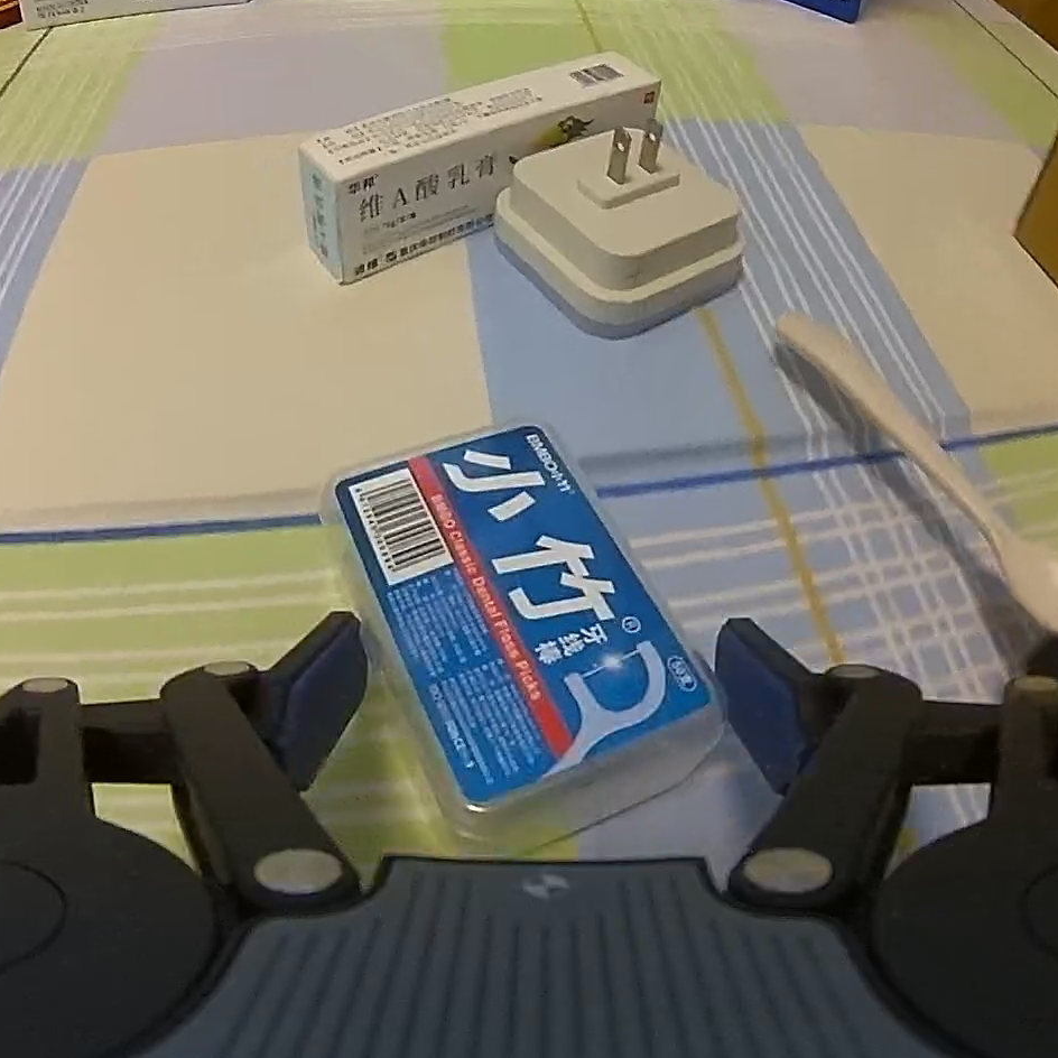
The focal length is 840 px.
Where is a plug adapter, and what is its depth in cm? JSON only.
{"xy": [625, 240], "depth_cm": 22.6}
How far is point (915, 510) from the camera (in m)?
0.21
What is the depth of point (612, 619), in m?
0.15
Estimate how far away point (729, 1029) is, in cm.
4.4
